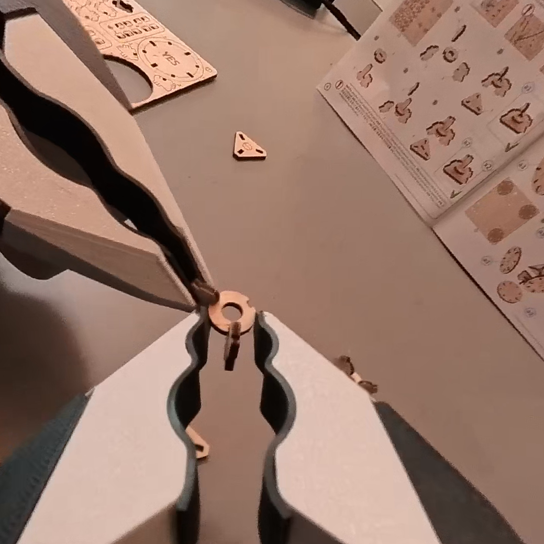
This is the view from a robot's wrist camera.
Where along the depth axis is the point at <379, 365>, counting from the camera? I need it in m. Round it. 0.28
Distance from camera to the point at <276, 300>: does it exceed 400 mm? nope
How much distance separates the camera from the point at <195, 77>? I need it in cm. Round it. 37
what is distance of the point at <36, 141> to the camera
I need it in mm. 146
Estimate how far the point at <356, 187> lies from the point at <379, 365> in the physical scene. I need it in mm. 170
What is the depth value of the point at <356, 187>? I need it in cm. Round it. 39
